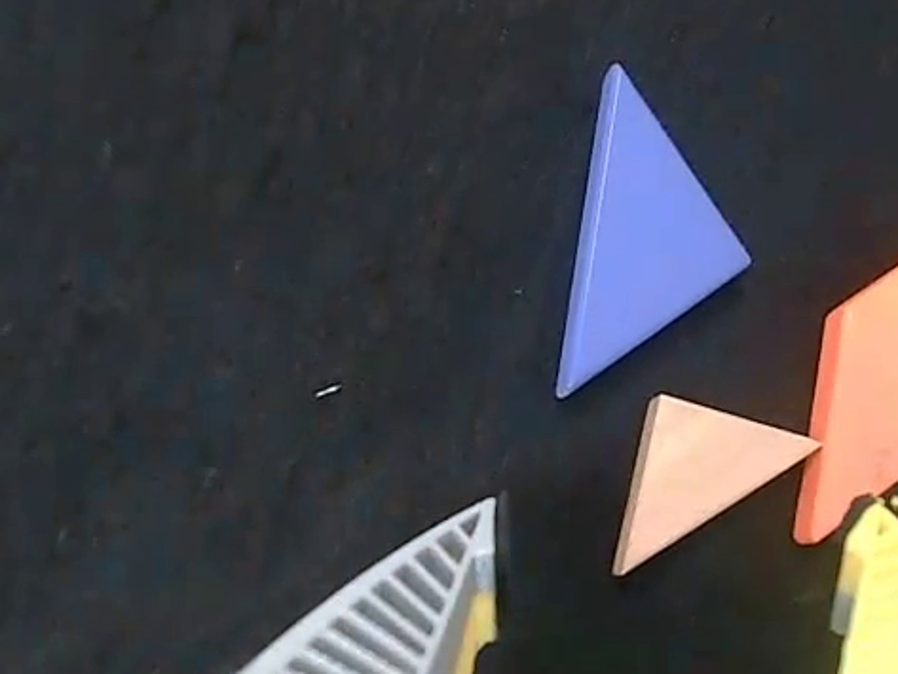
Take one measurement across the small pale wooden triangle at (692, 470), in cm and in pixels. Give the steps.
True size ~ 2.5 cm
Edge pixels: (650, 404), (718, 511)
Apparent size = sqrt((718 - 650)**2 + (511 - 404)**2) = 127 px
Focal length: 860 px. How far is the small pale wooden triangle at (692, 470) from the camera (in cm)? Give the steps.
Depth = focal length * true size / apparent size = 860 * 2.5 / 127 = 16.9 cm
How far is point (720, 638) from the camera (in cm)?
16.6
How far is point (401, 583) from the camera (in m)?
0.111
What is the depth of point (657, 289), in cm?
16.5
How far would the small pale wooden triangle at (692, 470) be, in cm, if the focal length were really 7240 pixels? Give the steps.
Depth = focal length * true size / apparent size = 7240 * 2.5 / 127 = 142.5 cm
